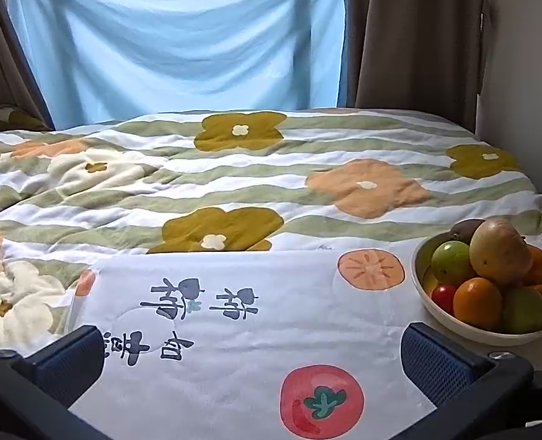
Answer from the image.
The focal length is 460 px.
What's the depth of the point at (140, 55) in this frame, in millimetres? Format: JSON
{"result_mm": 1679}
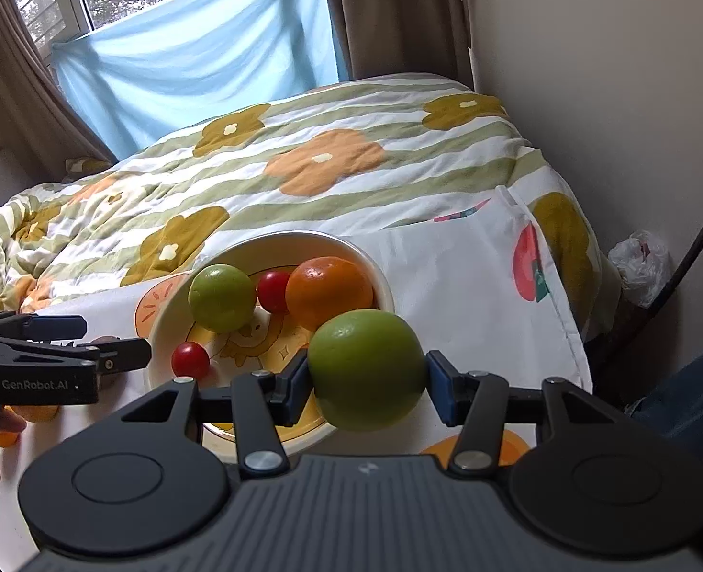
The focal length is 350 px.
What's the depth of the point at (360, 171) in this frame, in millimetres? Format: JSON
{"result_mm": 761}
